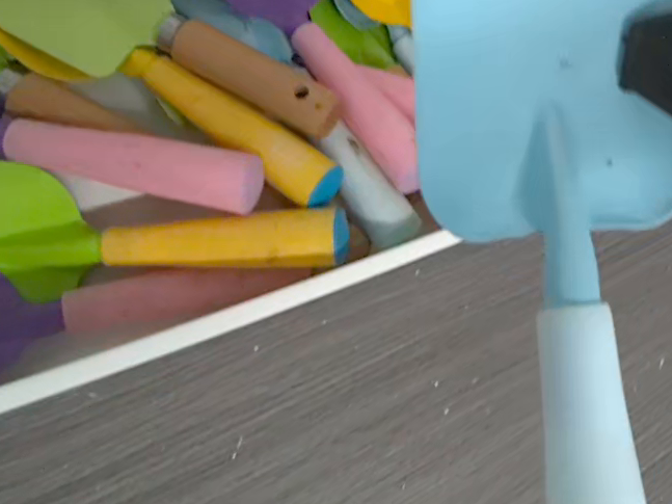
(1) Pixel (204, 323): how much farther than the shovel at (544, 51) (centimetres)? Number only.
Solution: 15.1
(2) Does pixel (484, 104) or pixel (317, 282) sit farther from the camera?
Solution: pixel (317, 282)
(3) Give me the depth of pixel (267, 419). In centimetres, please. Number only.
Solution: 36.7
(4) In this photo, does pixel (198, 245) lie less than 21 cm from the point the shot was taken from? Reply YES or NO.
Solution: NO
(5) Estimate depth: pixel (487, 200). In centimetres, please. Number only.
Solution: 15.0
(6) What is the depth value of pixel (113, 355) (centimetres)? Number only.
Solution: 29.2
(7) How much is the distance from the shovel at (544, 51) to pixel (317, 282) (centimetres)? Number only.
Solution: 17.9
